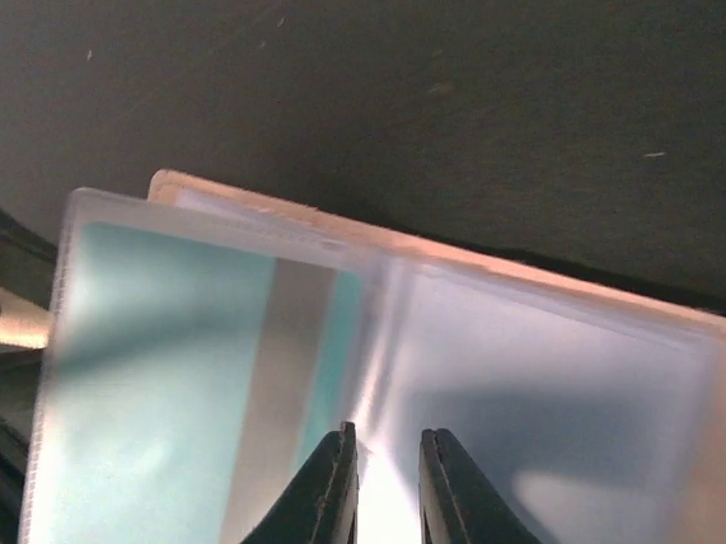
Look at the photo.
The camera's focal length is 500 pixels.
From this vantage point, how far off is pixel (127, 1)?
about 17 cm

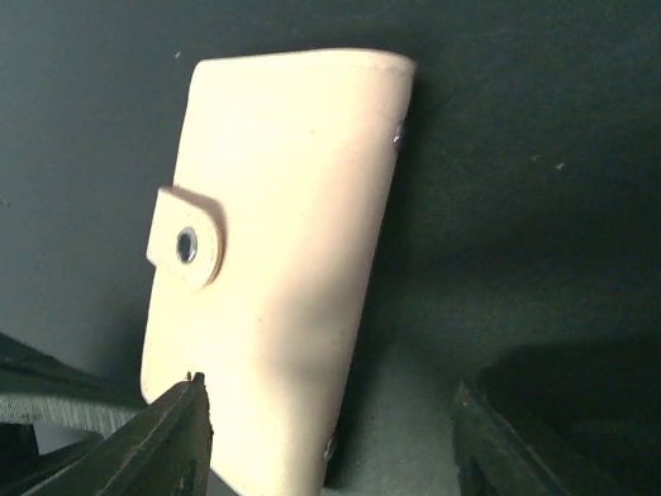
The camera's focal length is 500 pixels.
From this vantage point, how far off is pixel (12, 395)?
about 15 cm

